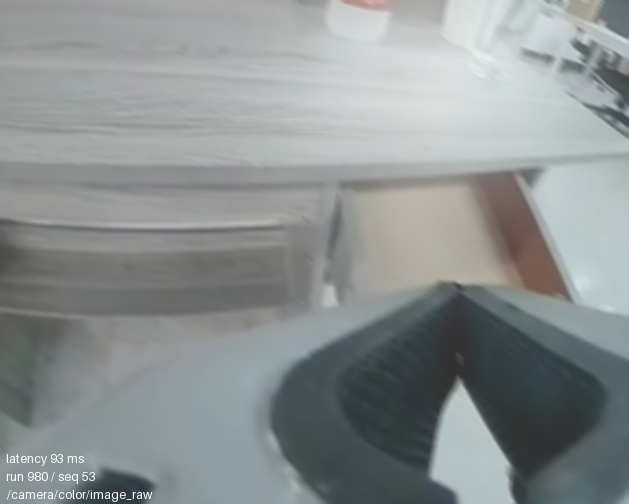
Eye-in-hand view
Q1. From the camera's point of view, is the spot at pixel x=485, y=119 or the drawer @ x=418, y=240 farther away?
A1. the drawer @ x=418, y=240

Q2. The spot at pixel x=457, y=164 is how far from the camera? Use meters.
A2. around 0.175 m

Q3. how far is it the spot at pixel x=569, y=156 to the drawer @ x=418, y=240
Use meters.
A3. around 0.160 m

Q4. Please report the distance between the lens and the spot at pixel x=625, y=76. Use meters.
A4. around 1.551 m

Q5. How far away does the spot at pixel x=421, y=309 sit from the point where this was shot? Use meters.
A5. around 0.100 m

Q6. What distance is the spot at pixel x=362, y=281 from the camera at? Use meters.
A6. around 0.237 m

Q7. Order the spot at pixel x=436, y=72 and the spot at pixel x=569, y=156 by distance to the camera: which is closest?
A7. the spot at pixel x=569, y=156

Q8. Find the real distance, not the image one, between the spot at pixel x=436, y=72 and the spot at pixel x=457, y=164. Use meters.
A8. around 0.143 m

